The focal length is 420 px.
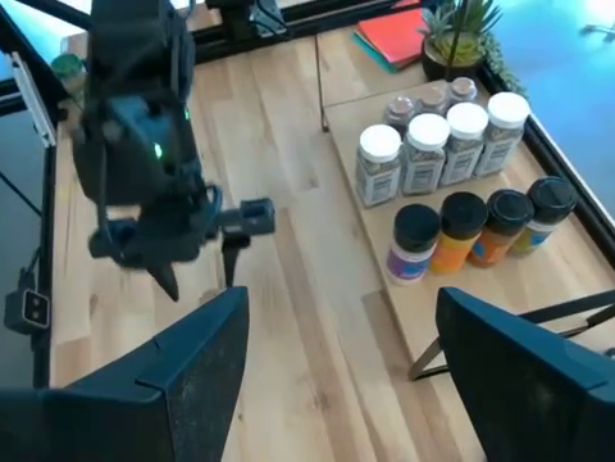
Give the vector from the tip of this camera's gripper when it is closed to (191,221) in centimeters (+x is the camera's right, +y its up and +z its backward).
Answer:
(-10.6, 2.7, -23.3)

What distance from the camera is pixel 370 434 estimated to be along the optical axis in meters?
0.458

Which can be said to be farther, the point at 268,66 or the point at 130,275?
the point at 268,66

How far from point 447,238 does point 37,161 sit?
2.228ft

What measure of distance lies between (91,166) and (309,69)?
0.542 m

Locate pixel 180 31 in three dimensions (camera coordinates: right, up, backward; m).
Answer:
(-0.103, 0.160, -0.333)

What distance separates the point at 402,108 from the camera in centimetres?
54.6

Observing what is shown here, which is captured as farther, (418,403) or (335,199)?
(335,199)

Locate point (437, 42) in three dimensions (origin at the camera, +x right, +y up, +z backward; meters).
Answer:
(0.205, 0.296, -0.652)

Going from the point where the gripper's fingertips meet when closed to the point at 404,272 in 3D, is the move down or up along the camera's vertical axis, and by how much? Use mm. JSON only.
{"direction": "down", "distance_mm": 27}

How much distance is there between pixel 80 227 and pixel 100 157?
1.282 feet

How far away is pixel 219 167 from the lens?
65.7 cm

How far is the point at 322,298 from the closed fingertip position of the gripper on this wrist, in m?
0.435

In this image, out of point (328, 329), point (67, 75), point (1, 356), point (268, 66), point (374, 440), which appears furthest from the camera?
point (1, 356)

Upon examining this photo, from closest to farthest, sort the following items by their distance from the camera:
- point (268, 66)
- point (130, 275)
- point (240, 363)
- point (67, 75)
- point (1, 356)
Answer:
point (240, 363) → point (130, 275) → point (67, 75) → point (268, 66) → point (1, 356)

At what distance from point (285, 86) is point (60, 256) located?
45.3cm

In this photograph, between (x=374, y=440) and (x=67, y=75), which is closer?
(x=374, y=440)

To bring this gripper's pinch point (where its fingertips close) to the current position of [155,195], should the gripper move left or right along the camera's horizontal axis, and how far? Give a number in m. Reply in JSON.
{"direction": "left", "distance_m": 0.126}

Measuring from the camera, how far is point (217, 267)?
1.880 feet

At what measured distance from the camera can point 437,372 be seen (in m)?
0.474

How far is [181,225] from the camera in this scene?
33.8 centimetres

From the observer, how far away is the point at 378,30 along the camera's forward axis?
29.66 inches

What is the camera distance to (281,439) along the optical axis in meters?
0.463

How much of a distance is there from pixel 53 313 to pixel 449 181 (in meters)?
0.558

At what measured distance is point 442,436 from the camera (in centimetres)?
45.0

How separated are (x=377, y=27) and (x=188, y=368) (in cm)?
80.9

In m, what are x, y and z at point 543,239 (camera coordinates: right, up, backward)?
(0.258, -0.009, -0.451)
